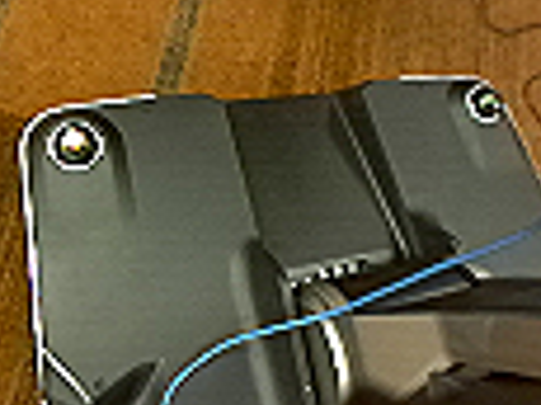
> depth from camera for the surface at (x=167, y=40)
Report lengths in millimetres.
789 millimetres
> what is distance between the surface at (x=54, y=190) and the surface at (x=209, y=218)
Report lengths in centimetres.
15.7 centimetres
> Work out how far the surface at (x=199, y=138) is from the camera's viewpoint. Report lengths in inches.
18.3 inches
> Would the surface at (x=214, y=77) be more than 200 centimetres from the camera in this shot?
nope
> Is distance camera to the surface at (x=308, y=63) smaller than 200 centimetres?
yep
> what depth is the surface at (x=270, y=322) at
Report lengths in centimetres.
42.0 centimetres
